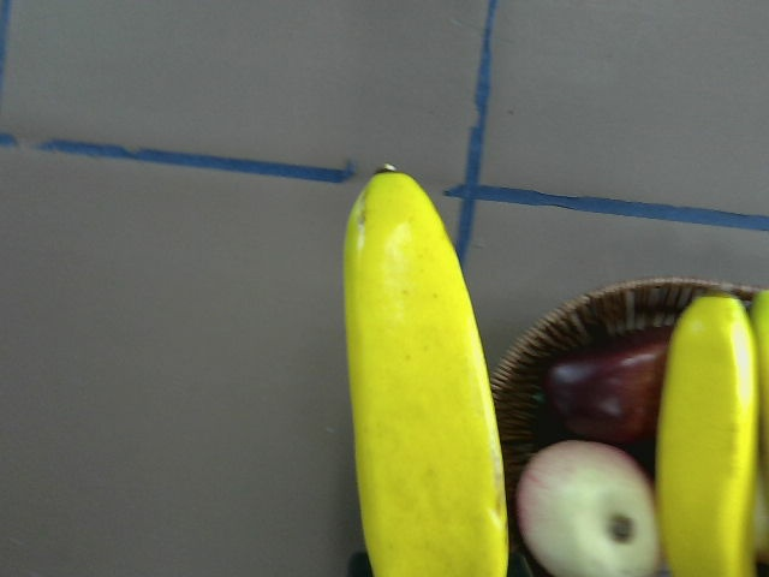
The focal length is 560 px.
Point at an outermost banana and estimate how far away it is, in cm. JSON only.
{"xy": [428, 456], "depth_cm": 12.3}
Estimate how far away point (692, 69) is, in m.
0.370
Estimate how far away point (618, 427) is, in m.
0.315
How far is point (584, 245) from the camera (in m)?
0.379
